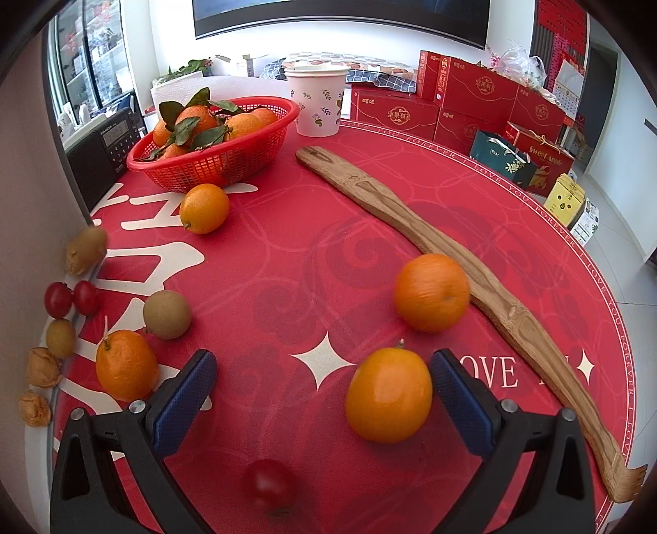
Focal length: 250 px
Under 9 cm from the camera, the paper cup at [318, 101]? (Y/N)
N
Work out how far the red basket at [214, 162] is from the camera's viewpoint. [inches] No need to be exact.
6
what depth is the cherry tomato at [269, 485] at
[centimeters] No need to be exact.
8
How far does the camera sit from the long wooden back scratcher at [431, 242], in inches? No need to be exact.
6
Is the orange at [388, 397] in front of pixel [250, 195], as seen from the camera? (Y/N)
Y
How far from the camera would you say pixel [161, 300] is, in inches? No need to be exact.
4
